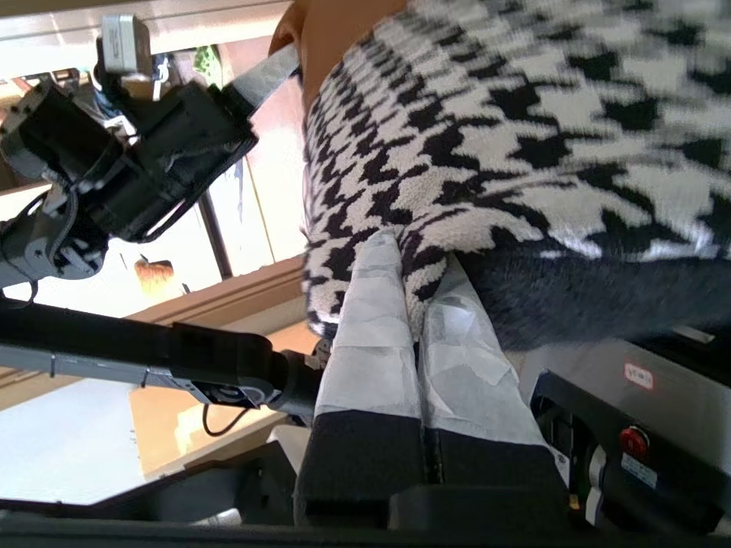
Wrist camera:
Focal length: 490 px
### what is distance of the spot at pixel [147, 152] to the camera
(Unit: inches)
about 15.1 in

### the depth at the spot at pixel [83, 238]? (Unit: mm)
about 398 mm

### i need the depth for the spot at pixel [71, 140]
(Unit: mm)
about 368 mm

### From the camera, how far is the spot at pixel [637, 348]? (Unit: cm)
about 47.0 cm

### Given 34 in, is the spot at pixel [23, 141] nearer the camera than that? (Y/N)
Y

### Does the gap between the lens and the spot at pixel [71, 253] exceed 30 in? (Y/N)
N

